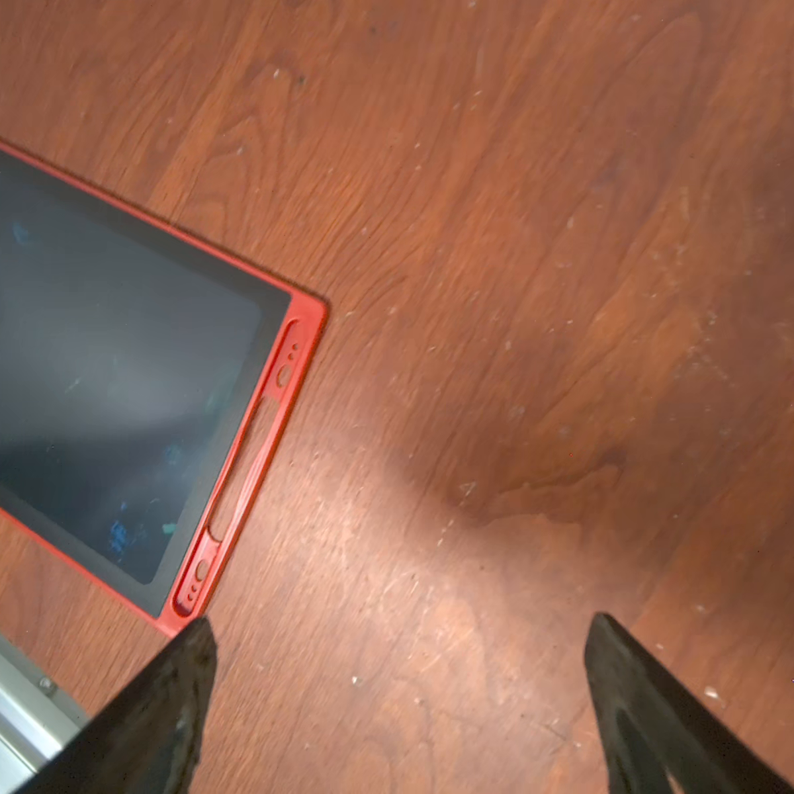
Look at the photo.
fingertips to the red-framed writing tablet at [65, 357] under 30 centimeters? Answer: yes
